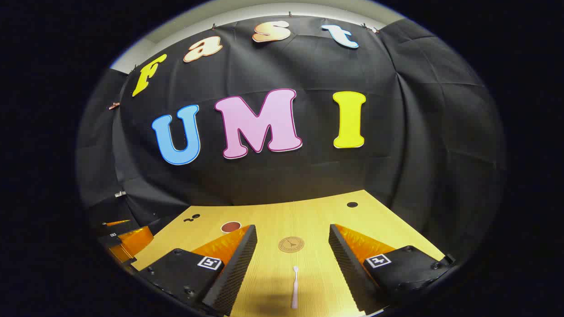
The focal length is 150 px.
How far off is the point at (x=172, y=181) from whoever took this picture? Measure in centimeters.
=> 68.5
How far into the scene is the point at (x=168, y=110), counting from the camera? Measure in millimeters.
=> 544
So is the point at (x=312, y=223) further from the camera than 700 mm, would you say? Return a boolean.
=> false
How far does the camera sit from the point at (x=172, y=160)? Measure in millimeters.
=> 625
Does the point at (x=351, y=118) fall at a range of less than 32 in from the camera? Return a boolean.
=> true
